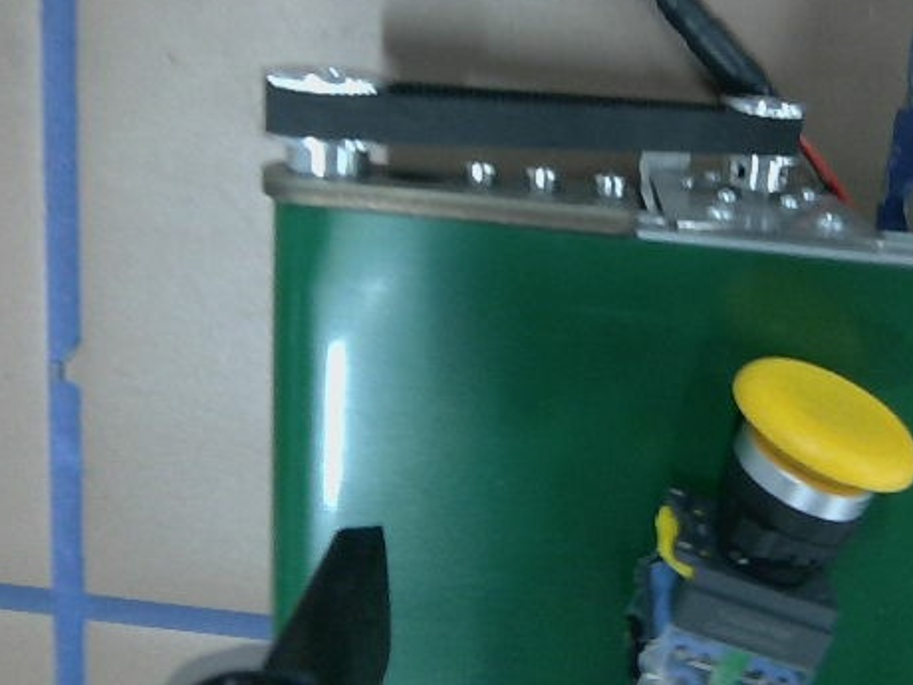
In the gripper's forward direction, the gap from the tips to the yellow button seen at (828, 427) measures 3 cm.
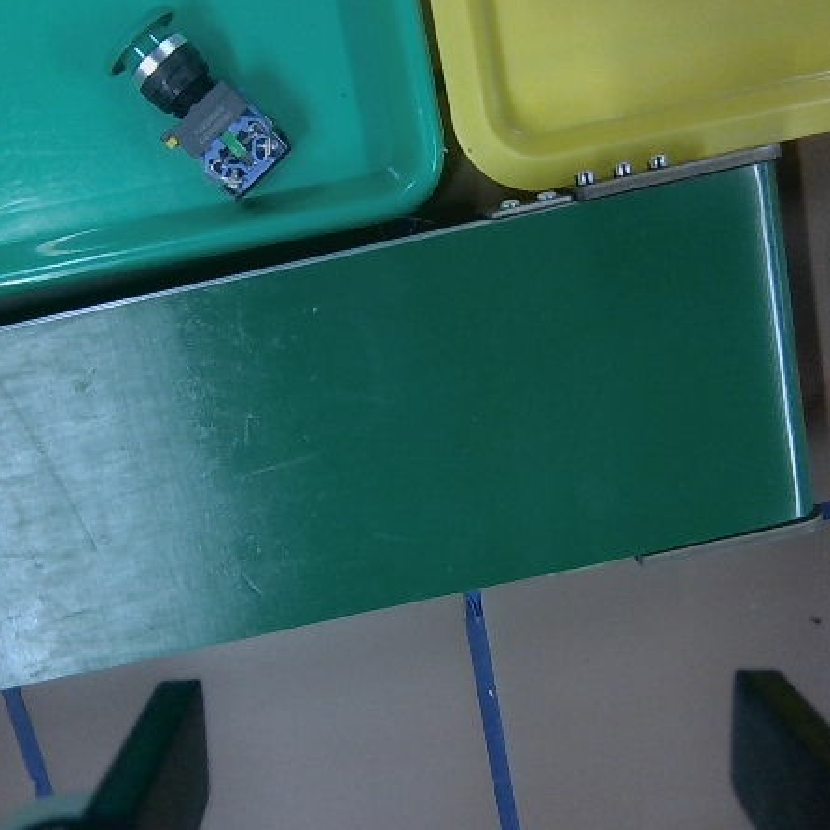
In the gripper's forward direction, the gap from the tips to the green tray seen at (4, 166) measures 24 cm.
